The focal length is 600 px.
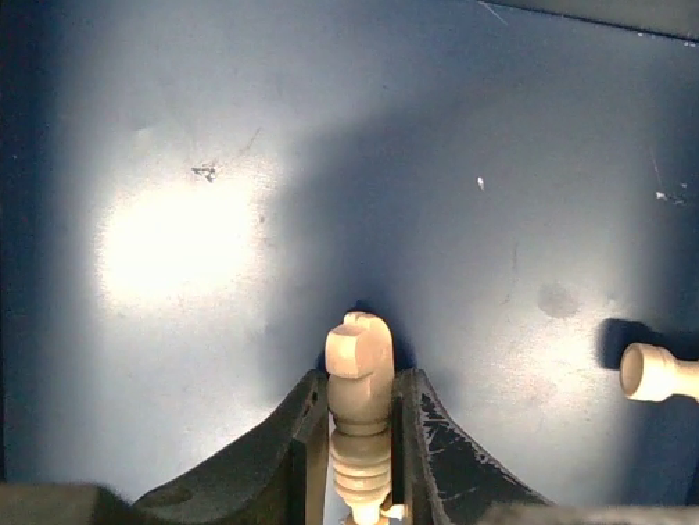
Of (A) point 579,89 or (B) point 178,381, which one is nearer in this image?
(A) point 579,89

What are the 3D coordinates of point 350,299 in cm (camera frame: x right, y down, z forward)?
(0.1, 0.9, 14.7)

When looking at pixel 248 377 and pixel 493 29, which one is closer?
pixel 493 29

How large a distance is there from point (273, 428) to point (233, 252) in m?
0.055

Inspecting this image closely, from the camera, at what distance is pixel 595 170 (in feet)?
0.450

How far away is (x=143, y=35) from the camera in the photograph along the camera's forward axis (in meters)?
0.135

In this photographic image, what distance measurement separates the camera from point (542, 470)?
6.13 inches

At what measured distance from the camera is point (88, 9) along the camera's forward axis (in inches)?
5.28

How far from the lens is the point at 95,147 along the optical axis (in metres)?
0.141

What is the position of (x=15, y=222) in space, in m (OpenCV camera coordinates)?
(-0.077, -0.009, 0.146)

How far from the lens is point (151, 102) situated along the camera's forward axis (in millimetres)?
138

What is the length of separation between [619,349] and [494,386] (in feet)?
0.110

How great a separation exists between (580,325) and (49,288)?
0.131 m

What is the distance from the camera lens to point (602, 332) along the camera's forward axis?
14.6 centimetres

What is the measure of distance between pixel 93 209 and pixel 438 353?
0.090 meters

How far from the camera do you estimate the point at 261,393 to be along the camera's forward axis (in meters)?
0.154

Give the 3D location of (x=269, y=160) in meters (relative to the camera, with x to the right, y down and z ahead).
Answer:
(-0.018, -0.023, 0.140)

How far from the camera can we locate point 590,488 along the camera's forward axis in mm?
156

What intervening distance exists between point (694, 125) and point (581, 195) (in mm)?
30

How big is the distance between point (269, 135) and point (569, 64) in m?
0.070

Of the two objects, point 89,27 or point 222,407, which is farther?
point 222,407
